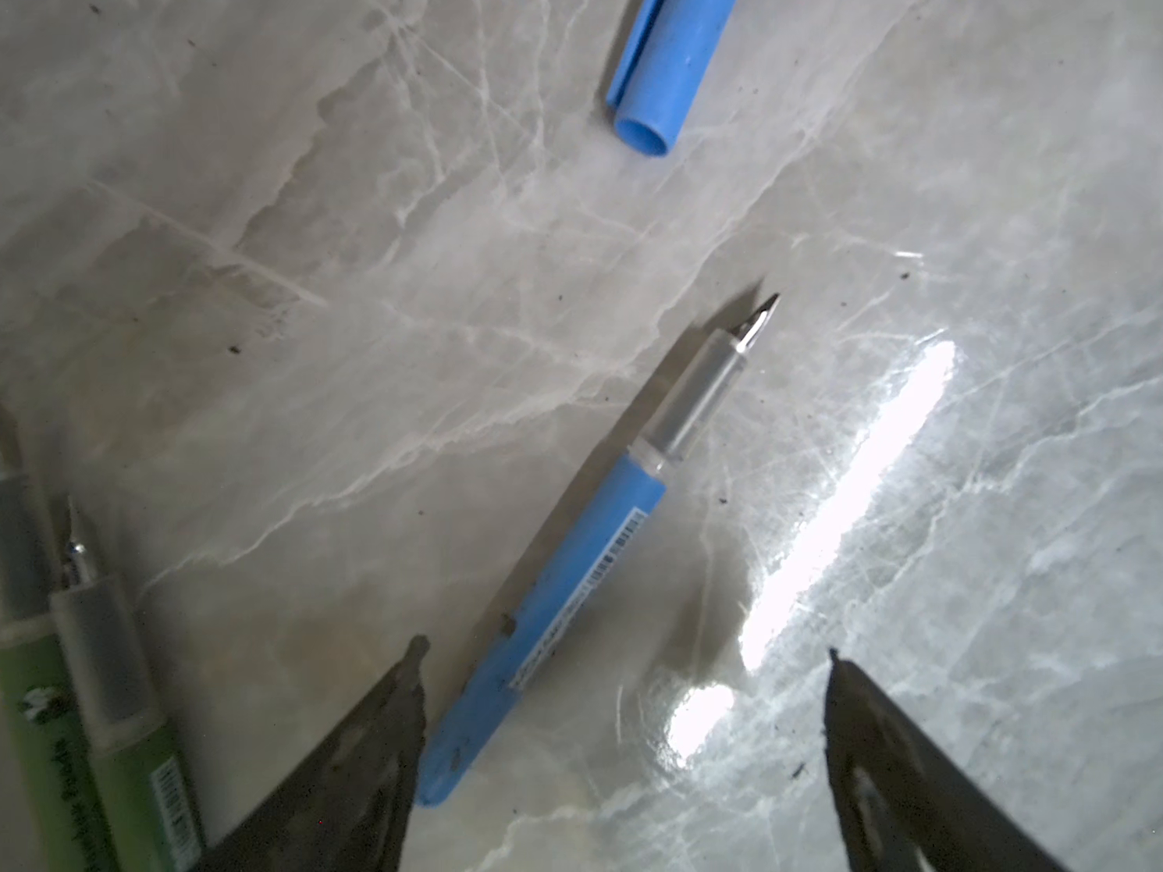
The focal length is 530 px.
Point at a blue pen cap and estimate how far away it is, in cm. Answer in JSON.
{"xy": [676, 33], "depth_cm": 10.5}
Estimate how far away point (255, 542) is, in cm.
11.2
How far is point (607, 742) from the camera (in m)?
0.120
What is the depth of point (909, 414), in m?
0.122
